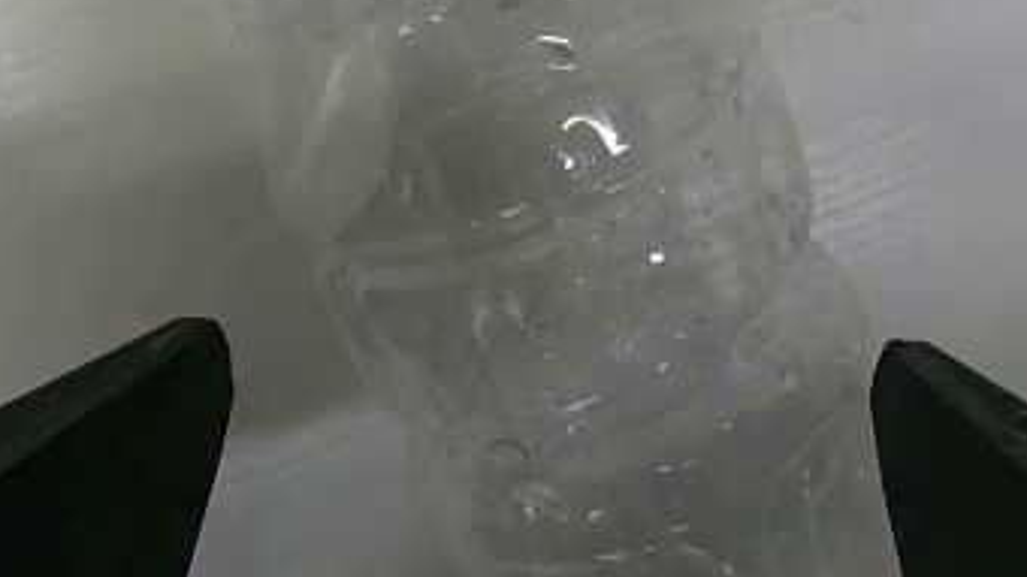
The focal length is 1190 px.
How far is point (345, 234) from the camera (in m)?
0.174
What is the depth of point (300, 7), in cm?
16.5
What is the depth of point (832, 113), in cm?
19.9
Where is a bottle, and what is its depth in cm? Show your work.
Position in the image: (527, 140)
Edge pixels: (323, 285), (787, 111)
Size in the image = √((787 − 323)² + (285 − 111)²) = 496 px
Actual size ≈ 7.9 cm
Depth = focal length × actual size ÷ size in the image = 1190 × 7.9 ÷ 496 = 19.0 cm
